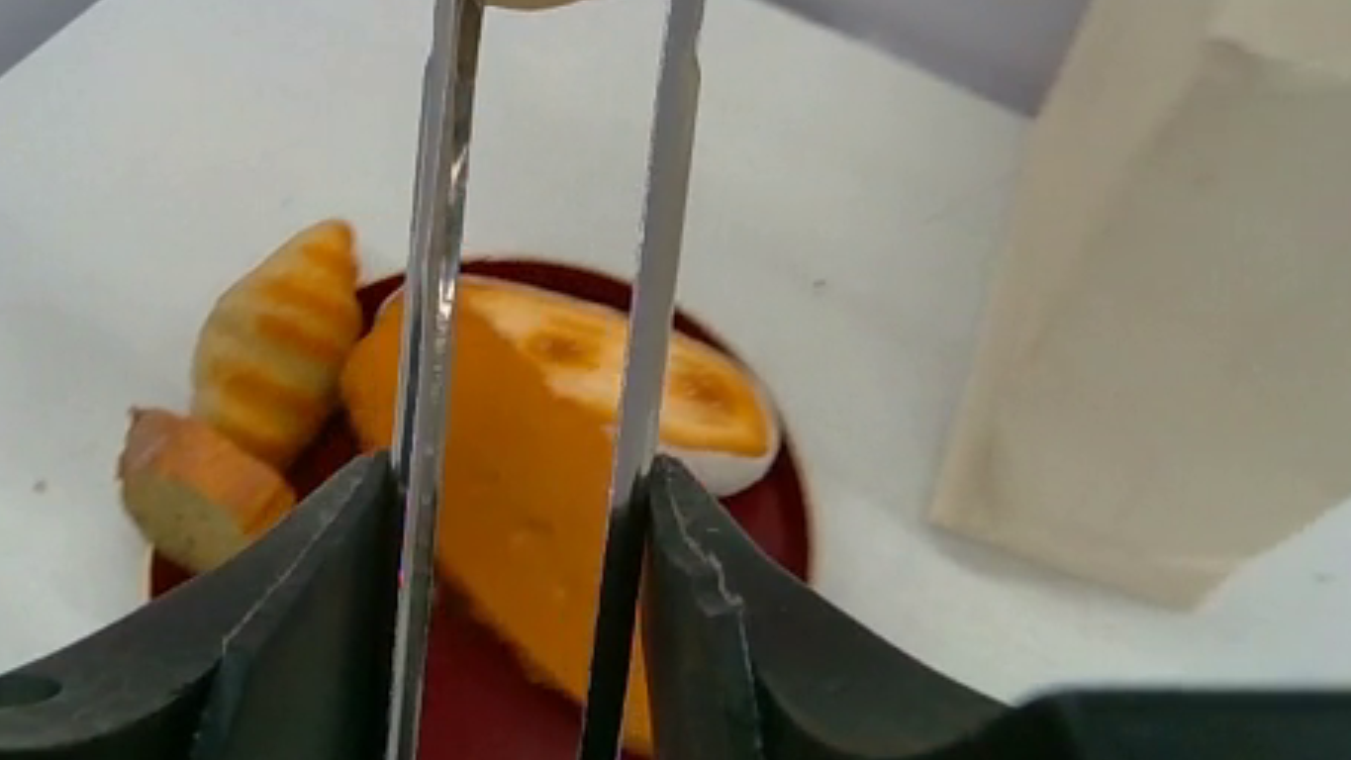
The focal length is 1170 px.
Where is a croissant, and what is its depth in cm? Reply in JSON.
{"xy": [277, 339], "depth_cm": 52.7}
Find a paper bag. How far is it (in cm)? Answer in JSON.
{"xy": [1254, 292], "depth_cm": 33.3}
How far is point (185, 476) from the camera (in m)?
0.454
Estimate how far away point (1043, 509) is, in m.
0.474
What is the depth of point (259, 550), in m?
0.110
